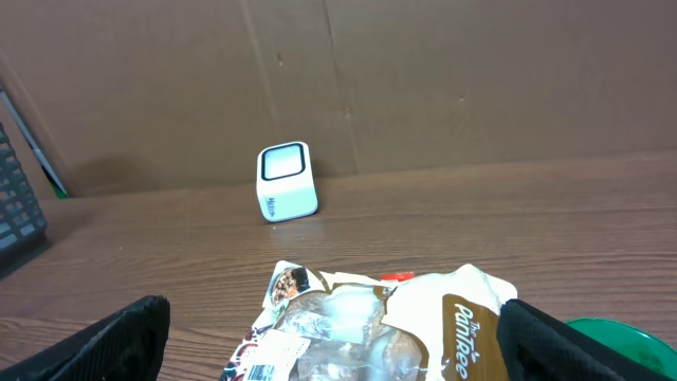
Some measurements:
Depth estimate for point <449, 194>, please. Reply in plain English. The range from the camera to point <449, 194> is 51.2 cm.
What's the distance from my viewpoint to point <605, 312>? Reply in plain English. Point <605, 312> appears at a camera distance of 28.3 cm.
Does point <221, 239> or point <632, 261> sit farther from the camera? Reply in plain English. Of point <221, 239> and point <632, 261>, the more distant from the viewpoint is point <221, 239>.
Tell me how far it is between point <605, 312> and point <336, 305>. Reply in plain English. The 3D distance between point <605, 312> and point <336, 305> comes to 22.4 cm.
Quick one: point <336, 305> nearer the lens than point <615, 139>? yes
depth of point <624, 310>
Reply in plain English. Point <624, 310> has a depth from the camera of 28.2 cm.
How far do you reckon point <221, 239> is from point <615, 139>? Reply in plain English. The actual distance between point <221, 239> and point <615, 139> is close to 61.6 cm.
